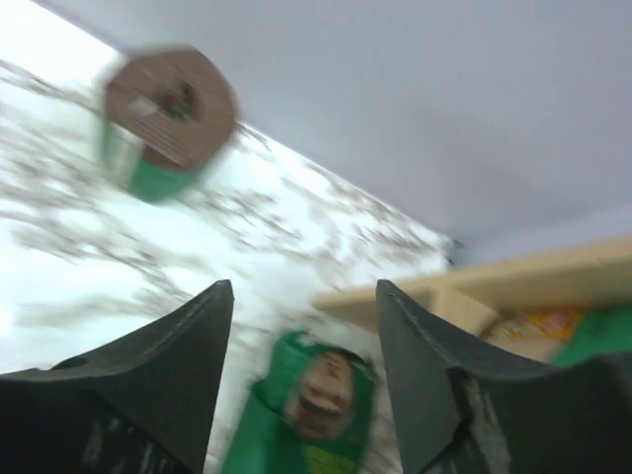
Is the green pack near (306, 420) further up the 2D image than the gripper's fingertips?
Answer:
no
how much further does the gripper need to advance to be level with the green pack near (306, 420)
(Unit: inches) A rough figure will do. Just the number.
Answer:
1
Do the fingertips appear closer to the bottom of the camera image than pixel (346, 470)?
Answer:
no
